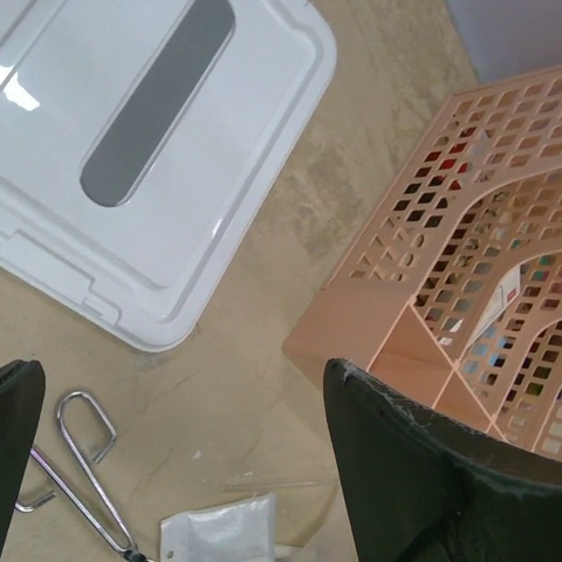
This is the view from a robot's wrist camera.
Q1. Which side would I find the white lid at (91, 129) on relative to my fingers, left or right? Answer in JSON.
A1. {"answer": "left"}

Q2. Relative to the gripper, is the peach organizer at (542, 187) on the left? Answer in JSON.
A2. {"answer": false}

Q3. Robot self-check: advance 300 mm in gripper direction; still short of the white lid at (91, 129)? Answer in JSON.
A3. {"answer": false}

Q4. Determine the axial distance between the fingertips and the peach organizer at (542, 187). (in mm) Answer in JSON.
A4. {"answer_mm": 287}

